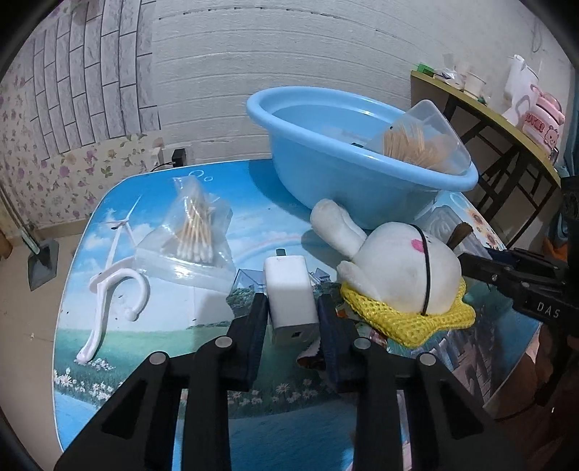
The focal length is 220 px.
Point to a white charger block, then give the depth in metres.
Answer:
[291, 297], 0.115 metres

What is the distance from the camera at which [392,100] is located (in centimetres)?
66.4

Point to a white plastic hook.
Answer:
(101, 297)

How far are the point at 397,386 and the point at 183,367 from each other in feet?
0.255

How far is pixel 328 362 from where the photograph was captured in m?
0.075

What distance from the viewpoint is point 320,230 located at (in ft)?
0.495

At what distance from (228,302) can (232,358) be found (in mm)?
83

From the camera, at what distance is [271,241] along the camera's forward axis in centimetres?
19.3

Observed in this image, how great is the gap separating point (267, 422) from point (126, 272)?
0.147 m

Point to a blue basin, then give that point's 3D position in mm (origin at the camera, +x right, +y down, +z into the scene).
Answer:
(326, 181), at (27, -47, 166)

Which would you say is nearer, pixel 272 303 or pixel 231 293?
pixel 272 303

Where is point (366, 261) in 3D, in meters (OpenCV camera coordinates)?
(0.044, 0.011, 0.125)

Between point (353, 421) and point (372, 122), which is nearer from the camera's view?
point (353, 421)

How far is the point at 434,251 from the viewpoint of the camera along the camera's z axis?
0.385 feet

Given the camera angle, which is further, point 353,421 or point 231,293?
point 231,293

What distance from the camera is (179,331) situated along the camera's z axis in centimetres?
13.0

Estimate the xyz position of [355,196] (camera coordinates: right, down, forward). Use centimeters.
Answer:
(5.0, -3.5, 16.4)

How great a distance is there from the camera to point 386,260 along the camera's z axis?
11.8 centimetres

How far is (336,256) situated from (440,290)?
0.318ft

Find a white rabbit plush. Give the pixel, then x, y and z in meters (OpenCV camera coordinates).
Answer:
[398, 268], at (0.060, 0.015, 0.113)

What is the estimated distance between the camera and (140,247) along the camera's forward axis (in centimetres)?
13.9
